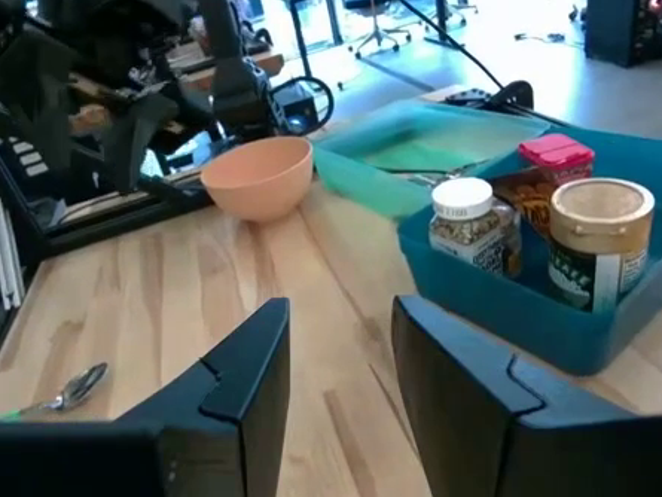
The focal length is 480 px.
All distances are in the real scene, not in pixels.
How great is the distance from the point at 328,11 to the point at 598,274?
4.479 m

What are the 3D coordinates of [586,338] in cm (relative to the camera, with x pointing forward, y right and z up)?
(32.0, 16.4, -5.8)

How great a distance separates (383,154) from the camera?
0.733m

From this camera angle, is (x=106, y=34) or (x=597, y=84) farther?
(x=597, y=84)

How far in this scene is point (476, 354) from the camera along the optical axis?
7.7cm

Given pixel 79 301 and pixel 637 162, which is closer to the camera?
pixel 637 162

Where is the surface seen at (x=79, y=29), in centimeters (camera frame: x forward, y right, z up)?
(29.3, -15.8, 13.8)

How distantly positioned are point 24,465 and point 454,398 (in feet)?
0.190

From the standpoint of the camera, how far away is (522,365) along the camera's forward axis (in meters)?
0.074

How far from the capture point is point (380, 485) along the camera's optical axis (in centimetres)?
31.0

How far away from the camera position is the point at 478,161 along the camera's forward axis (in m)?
0.645

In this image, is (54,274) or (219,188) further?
(54,274)

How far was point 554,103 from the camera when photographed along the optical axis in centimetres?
299.6

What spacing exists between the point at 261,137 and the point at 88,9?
417mm

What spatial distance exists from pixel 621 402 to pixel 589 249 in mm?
104

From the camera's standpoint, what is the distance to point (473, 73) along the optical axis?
3.565 meters

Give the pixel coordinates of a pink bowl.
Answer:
(261,177)

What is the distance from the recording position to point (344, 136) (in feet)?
2.308
